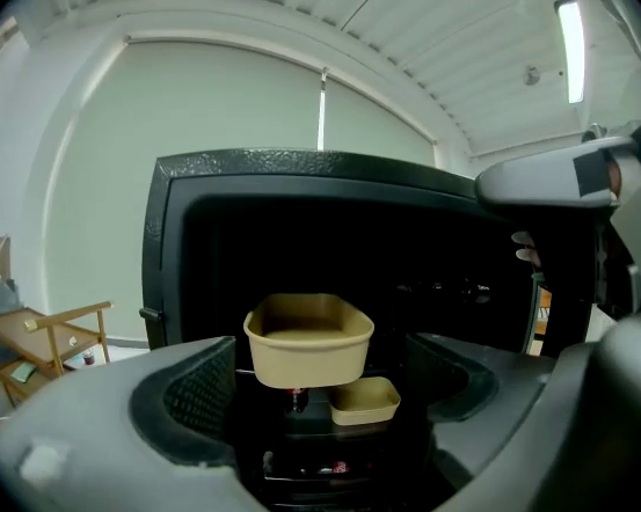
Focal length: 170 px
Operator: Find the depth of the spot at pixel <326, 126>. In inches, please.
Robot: 44.7 inches
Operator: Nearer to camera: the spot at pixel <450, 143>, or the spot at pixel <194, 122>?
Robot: the spot at pixel <194, 122>
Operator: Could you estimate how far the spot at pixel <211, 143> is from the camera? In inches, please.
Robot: 31.1 inches
